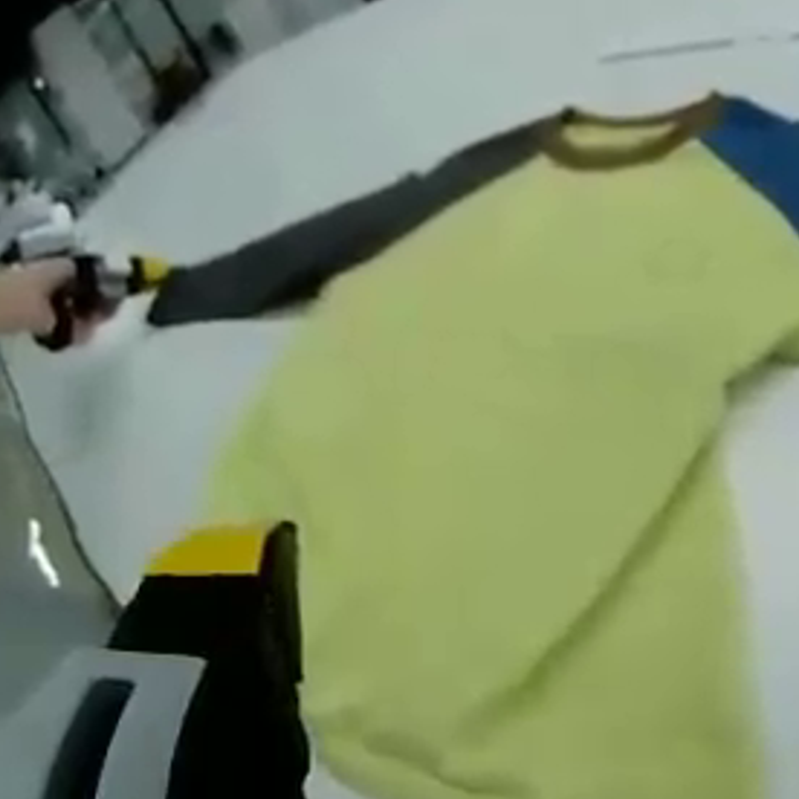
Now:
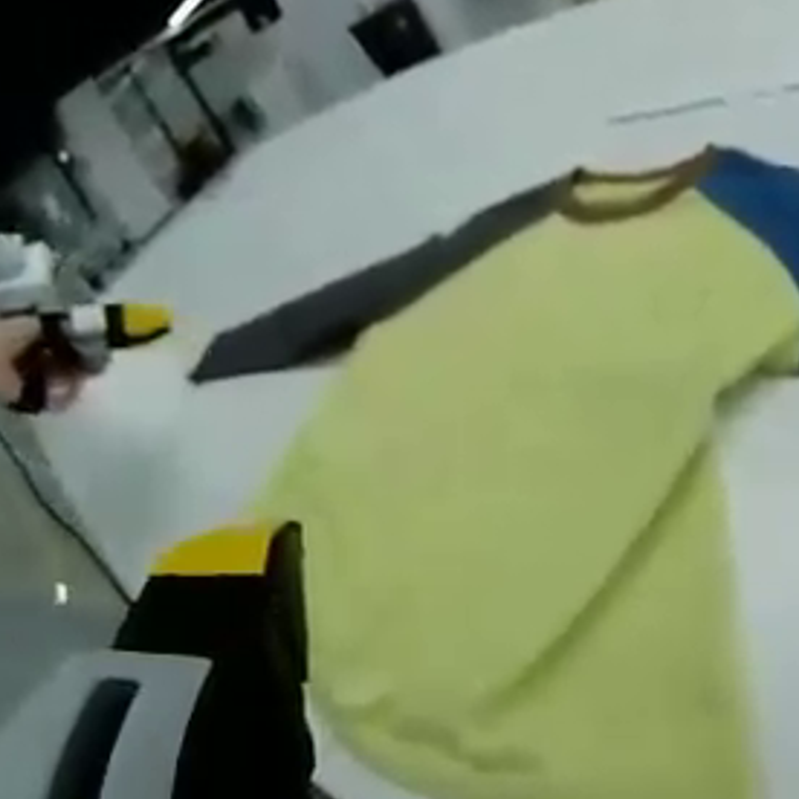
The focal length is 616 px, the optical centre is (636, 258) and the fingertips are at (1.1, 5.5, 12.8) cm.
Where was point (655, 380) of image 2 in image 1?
[654, 355]
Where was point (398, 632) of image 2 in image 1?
[376, 630]
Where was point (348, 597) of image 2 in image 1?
[325, 586]
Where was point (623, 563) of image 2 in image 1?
[626, 563]
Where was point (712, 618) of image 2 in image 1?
[719, 638]
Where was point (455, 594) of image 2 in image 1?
[435, 594]
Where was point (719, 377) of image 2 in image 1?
[729, 363]
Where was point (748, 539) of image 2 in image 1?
[758, 548]
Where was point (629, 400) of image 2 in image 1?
[626, 381]
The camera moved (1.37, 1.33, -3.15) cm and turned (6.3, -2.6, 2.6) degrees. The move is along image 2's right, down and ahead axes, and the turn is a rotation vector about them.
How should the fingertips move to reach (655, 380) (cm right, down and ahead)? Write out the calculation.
Match in image 1: (654, 355)
Lens distortion: small
Without the rotation = (654, 355) rotated by (-6.3, 2.6, -2.6) degrees = (689, 425)
Parallax in y = 425 - 380 = 45 px
Pixels from centre = 425 - 258 = 167 px
Depth = (focal length · move down - pixels from centre · move ahead) / parallax = (616 · 1.33 - 167 · (-3.15)) / 45 = (819.28 - (-526.05)) / 45 = 1345.33 / 45 = 29.9 cm
Right of the camera = (x - centre x) · depth / focal length = (655 - 636) · 29.9 / 616 = 0.9 cm
Down from the camera = (y - centre y) · depth / focal length = (380 - 258) · 29.9 / 616 = 5.9 cm
Offset = (right, down, depth) - fingertips = (0.9, 5.9, 29.9) - (1.1, 5.5, 12.8) = (-0.2, 0.4, 17.1) cm
Is that point where the fingertips would close? no
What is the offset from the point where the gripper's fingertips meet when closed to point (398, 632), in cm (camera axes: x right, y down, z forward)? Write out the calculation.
Match in image 1: (376, 630)
Lens distortion: significant, but it mostly cancels in the depth
Without the rotation = (376, 630) rotated by (-6.3, 2.6, -2.6) degrees = (409, 733)
Parallax in y = 733 - 632 = 101 px
Pixels from centre = 733 - 258 = 475 px
Depth = (focal length · move down - pixels from centre · move ahead) / parallax = (616 · 1.33 - 475 · (-3.15)) / 101 = (819.28 - (-1496.25)) / 101 = 2315.53 / 101 = 22.9 cm
Right of the camera ≈ -11.0 cm
Down from the camera ≈ 17.1 cm
Offset = (right, down, depth) - fingertips = (-11.0, 17.1, 22.9) - (1.1, 5.5, 12.8) = (-12.1, 11.6, 10.1) cm
Is that point where the fingertips would close? no
